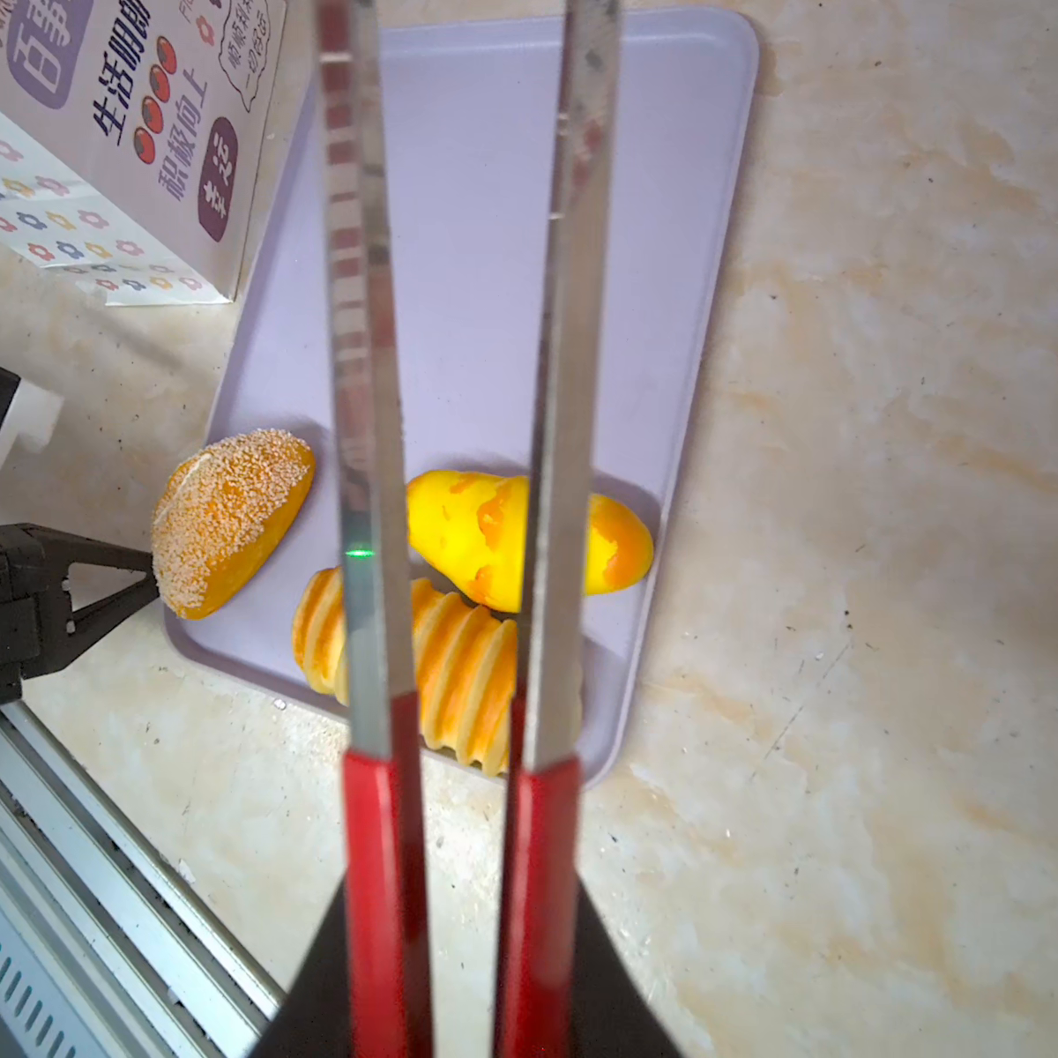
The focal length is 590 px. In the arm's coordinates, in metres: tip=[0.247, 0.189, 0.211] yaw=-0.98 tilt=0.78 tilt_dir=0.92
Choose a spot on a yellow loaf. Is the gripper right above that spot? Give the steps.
Yellow loaf: at (460, 641)
Spot straight below the gripper: (581, 741)
Error right in the picture ≈ -0.046 m
Error up in the picture ≈ 0.041 m
Picture right, in the arm's axes = (cos(yaw), sin(yaw)) = (cos(-0.98), sin(-0.98)) = (0.557, -0.830)
Picture up, in the arm's axes = (-sin(yaw), cos(yaw)) = (0.830, 0.557)
Move = error right · picture right + error up · picture up = -0.046 · (0.557, -0.830) + 0.041 · (0.830, 0.557) = (0.008, 0.061) m
New position = tip + move = (0.247, 0.189) + (0.008, 0.061) = (0.255, 0.250) m
Length of the move = √(0.008² + 0.061²) = 0.062 m
Lined up (within 0.02 m)? 0.062 ≥ 0.02, so no
